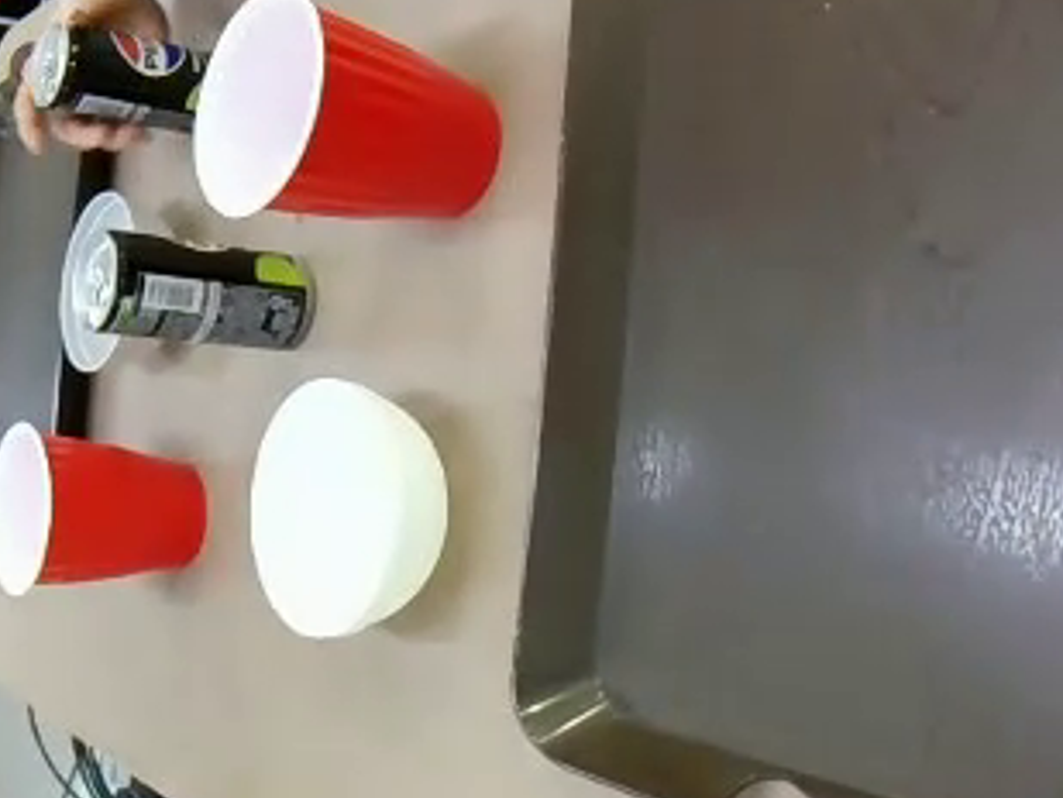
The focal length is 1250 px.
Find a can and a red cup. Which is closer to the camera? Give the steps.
Can: pixel (84, 70), depth ~ 64.7 cm
Red cup: pixel (321, 118), depth ~ 45.5 cm
Compare the depths: 45.5 < 64.7
Closer: red cup
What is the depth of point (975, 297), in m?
0.340
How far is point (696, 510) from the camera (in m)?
0.429
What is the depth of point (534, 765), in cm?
49.9
